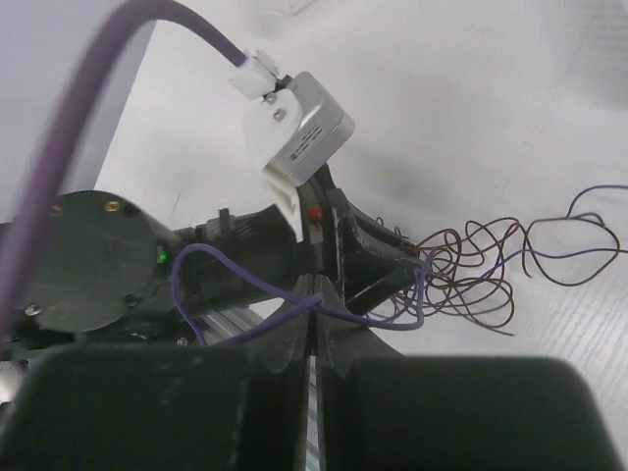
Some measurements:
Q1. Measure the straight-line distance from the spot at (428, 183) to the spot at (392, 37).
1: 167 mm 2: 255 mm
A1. 1

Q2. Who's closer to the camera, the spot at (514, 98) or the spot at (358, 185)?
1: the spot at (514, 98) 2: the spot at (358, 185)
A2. 1

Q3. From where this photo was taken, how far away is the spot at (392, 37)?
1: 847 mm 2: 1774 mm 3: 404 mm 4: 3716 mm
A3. 3

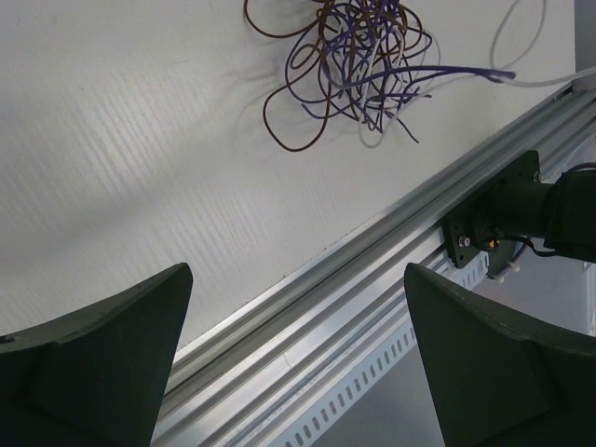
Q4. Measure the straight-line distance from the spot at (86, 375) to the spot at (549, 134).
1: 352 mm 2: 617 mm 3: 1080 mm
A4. 2

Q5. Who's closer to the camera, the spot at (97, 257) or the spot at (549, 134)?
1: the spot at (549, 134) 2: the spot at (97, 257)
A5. 2

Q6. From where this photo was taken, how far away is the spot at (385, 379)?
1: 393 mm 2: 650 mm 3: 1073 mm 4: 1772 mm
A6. 1

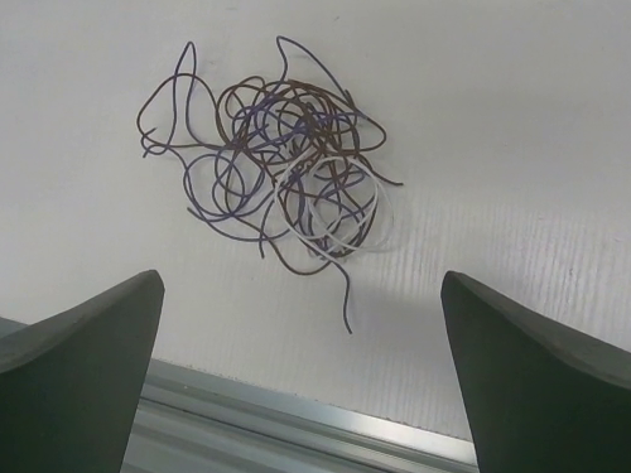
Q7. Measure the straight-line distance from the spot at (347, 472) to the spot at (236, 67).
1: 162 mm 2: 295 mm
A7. 2

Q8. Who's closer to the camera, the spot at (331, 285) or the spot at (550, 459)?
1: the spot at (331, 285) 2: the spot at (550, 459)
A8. 2

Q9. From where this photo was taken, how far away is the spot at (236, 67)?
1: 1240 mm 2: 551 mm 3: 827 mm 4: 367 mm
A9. 4

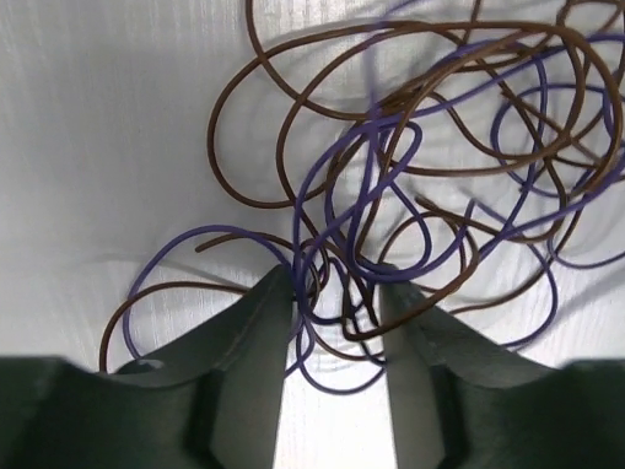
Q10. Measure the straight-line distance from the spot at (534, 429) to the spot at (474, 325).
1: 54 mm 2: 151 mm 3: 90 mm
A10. 2

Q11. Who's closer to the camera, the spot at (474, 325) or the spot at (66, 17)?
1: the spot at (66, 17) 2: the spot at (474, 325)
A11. 1

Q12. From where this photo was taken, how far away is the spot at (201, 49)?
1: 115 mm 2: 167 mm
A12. 1

